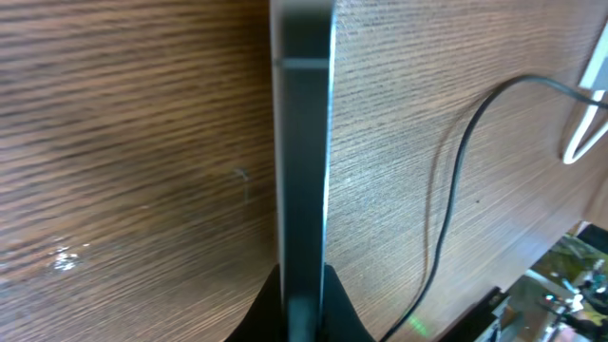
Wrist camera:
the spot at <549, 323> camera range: 1.61 metres
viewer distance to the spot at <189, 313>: 0.13 metres
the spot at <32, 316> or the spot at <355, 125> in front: The spot at <32, 316>
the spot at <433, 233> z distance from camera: 0.24 metres
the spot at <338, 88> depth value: 0.13 metres
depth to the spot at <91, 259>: 0.10 metres
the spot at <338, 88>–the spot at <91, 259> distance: 0.11 metres
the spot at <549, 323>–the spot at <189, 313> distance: 2.13 metres
